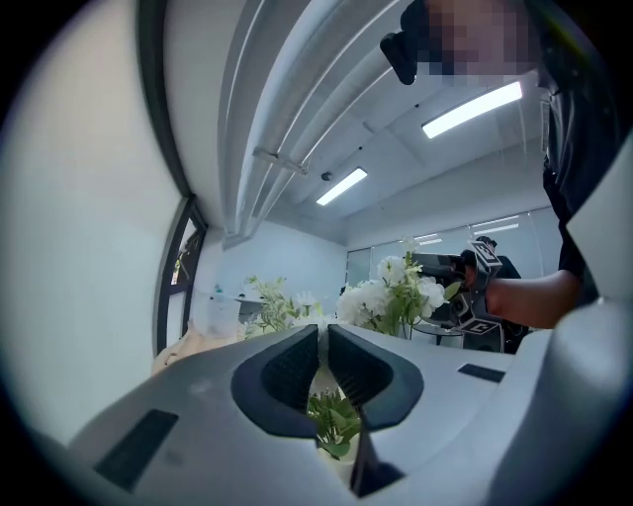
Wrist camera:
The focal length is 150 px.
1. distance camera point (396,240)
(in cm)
296.2 cm, roughly.
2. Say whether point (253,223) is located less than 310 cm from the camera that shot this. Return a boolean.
True
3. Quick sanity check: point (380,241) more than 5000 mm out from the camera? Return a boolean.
False
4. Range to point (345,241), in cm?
Roughly 431.1 cm.
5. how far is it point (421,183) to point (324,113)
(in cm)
Looks like 294.3 cm.
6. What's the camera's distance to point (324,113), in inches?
Close to 23.8 in.
